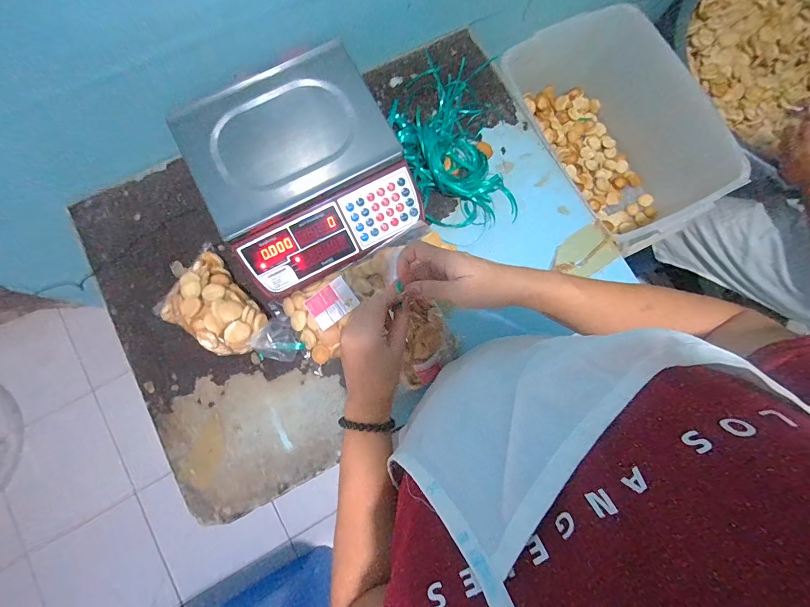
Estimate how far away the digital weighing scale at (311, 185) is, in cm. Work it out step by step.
Edges: (253, 75), (349, 265)
Actual size ≈ 33.5 cm
Size in the image = √((349 − 253)² + (265 − 75)²) = 213 px
Focal length ≈ 360 px
Depth = focal length × actual size / size in the image = 360 × 33.5 / 213 = 56.6 cm
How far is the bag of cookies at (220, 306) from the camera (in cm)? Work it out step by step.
Edges: (176, 261), (288, 362)
Actual size ≈ 22.8 cm
Size in the image = √((288 − 176)² + (362 − 261)²) = 151 px
Depth = focal length × actual size / size in the image = 360 × 22.8 / 151 = 54.4 cm
